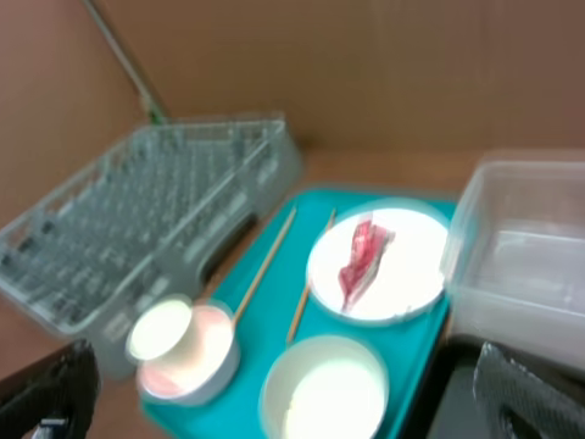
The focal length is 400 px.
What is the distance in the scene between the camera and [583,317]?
0.935 ft

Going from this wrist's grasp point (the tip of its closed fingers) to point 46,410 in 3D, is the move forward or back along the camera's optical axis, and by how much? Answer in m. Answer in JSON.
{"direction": "back", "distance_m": 0.020}

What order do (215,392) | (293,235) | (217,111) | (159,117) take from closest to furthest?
1. (215,392)
2. (293,235)
3. (217,111)
4. (159,117)

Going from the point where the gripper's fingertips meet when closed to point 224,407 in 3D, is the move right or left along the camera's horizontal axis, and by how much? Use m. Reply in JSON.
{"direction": "left", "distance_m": 0.073}

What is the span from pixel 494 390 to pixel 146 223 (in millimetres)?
718

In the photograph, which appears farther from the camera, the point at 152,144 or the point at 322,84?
the point at 152,144

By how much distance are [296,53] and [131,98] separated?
0.57 metres

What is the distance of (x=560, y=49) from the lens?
0.49m

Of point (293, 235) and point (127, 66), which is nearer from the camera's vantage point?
point (293, 235)

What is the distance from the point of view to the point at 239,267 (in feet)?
1.95

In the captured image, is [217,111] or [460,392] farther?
[217,111]

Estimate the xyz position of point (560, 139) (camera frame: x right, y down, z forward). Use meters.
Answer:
(0.382, -0.114, 0.567)

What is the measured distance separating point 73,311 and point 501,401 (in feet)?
2.19

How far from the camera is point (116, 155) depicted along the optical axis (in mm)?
950

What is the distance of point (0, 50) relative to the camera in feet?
2.63

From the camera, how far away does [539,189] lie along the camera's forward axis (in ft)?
1.38

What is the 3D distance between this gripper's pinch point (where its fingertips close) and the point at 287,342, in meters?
0.39

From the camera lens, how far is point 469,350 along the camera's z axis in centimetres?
36.8

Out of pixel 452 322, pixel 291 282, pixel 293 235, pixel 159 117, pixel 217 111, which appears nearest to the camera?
pixel 452 322

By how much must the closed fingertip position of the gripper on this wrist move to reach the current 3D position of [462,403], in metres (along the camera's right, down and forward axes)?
(0.156, 0.132, 0.265)

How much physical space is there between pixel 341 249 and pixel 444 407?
0.784 ft

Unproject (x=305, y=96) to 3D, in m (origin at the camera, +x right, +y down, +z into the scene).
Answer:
(0.024, -0.233, 0.751)

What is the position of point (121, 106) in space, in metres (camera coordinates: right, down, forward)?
(-0.451, -0.297, 1.028)

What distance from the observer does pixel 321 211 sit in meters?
0.64

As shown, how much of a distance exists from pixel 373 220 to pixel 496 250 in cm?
15.8

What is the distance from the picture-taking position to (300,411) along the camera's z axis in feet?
1.31

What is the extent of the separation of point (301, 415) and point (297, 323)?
114 millimetres
